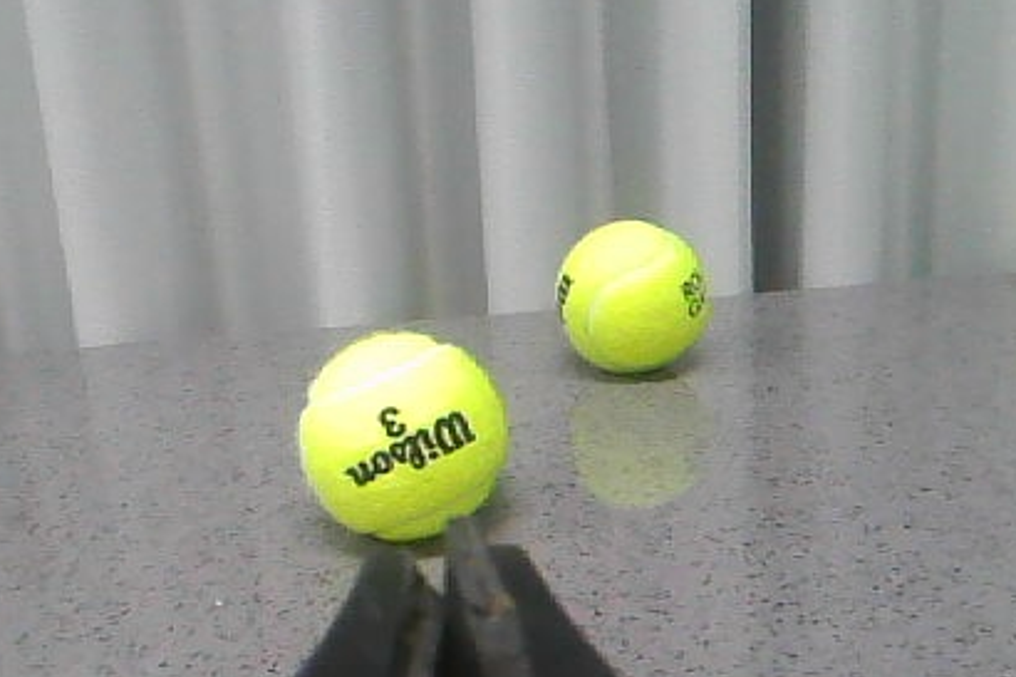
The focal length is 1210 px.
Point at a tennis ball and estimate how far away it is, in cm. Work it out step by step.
Location: (405, 417)
Endpoints: (298, 436), (506, 436)
Size in pixels = 506 − 298 = 208 px
Real size ≈ 6.7 cm
Distance = focal length × real size / size in pixels = 1210 × 6.7 / 208 = 39.0 cm
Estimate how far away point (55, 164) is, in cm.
64.4
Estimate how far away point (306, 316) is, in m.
0.679
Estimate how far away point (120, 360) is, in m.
0.652
